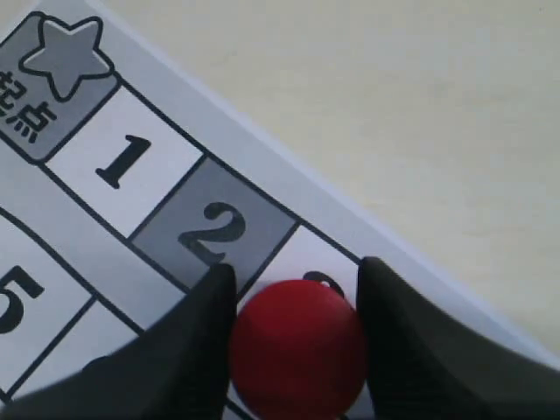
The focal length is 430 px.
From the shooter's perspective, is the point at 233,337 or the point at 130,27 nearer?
the point at 233,337

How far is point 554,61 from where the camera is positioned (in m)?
0.179

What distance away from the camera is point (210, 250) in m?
0.163

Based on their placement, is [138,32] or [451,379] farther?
[138,32]

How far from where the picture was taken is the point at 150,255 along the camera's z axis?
16.3 centimetres

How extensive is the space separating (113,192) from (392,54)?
126 millimetres

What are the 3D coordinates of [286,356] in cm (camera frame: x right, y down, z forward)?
(0.2, 4.0, 10.5)

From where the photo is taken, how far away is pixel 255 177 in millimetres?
169

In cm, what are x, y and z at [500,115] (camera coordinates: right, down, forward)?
(8.8, -3.1, 17.4)

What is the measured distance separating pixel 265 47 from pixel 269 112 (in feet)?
0.096

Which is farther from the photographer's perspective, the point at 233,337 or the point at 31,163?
the point at 31,163

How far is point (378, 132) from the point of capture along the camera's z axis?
17.3cm

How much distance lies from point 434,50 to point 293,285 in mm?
124

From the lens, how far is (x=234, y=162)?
170 mm

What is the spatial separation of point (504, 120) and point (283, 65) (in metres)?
0.092

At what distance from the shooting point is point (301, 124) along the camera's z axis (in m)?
0.174

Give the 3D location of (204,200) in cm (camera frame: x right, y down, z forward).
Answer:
(-2.9, 0.3, 16.7)

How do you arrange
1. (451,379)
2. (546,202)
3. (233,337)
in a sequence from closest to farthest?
(451,379) → (233,337) → (546,202)

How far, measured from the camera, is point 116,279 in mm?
161

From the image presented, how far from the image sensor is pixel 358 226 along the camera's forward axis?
164 millimetres

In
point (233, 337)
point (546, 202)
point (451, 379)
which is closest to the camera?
point (451, 379)

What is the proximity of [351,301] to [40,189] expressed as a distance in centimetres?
12.7

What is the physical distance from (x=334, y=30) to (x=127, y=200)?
4.35 inches
